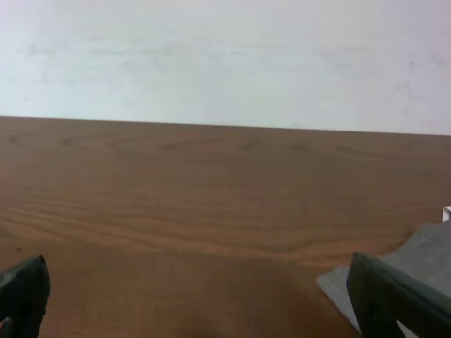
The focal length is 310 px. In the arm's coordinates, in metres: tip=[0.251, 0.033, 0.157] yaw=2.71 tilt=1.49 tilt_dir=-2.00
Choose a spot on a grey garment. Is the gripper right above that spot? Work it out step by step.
Grey garment: pixel (433, 260)
Going straight down, the gripper lands: below the image
Offset right in the image: about 0.221 m
Offset up in the image: about 0.142 m
Image right, in the arm's axes = (cos(yaw), sin(yaw)) = (cos(2.71), sin(2.71)) = (-0.908, 0.418)
Image up, in the arm's axes = (-sin(yaw), cos(yaw)) = (-0.418, -0.908)
Move = offset right * image right + offset up * image up = 0.221 * (-0.908, 0.418) + 0.142 * (-0.418, -0.908) = (-0.260, -0.037) m
Target = tip + move = (0.251, 0.033) + (-0.260, -0.037) = (-0.009, -0.004) m
Length of the move = sqrt((-0.260)^2 + (-0.037)^2) = 0.263 m
Lined up (within 0.02 m)? 0.263 >= 0.02, so no
